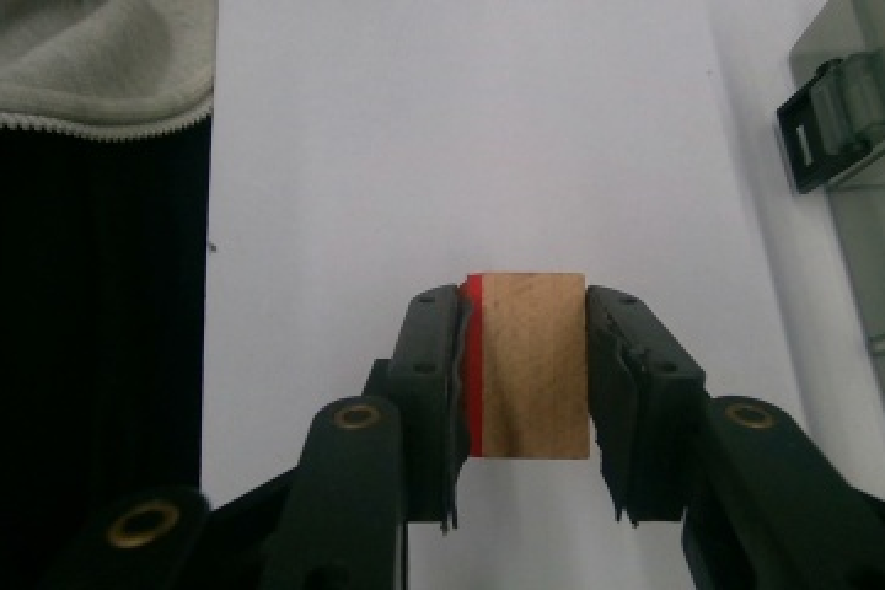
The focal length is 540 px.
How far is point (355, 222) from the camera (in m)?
0.15
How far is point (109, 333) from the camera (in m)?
0.17
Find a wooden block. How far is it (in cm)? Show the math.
Pixel: (524, 345)
Opposite edges: (527, 274), (527, 456)
Apparent span = 456 - 274 = 182 px
True span: about 3.1 cm
Depth = focal length * true span / apparent span = 540 * 3.1 / 182 = 9.2 cm
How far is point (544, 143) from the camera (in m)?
0.16
